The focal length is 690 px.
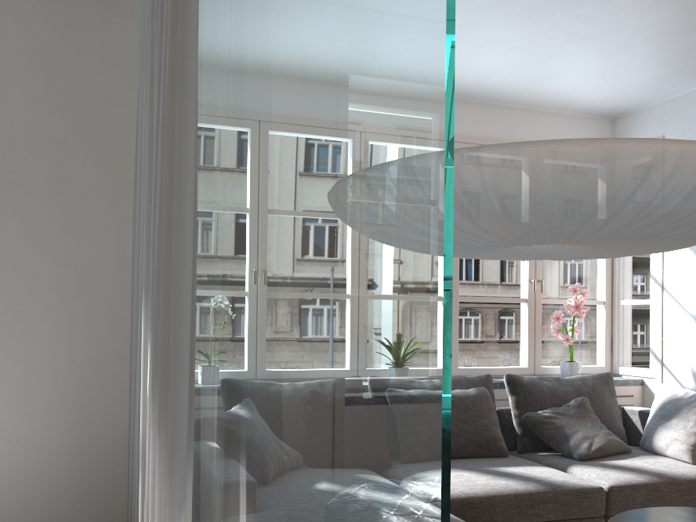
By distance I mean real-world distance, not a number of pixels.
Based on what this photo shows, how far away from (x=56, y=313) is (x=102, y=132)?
86 centimetres

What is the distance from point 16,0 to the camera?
125 inches

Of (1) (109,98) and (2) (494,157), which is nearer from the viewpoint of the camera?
(2) (494,157)

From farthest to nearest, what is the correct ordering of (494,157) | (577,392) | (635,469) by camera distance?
(577,392), (635,469), (494,157)

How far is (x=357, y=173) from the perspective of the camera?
2.56 ft

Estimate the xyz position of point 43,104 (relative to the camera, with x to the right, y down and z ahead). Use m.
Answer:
(-1.37, -0.70, 3.16)

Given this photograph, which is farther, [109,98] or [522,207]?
[109,98]

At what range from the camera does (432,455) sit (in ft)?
1.90

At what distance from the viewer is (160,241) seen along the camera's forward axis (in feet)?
5.23

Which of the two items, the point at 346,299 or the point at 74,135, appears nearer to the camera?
the point at 346,299

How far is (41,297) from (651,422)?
11.4 feet

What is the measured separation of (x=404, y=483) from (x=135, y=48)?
313 centimetres

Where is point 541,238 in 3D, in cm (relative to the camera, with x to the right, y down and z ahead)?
(56, -6, 204)

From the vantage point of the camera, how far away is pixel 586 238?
79.9 inches

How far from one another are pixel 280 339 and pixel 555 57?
3.70 metres

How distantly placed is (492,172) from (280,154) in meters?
0.80

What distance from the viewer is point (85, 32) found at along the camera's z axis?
3252mm

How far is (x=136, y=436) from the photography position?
2.28 meters

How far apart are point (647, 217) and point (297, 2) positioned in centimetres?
122

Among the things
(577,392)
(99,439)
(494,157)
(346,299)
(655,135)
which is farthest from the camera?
(655,135)

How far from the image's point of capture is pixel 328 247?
867mm

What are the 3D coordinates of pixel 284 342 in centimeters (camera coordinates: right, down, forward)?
(-10, 13, 105)

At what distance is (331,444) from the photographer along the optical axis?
2.71 feet
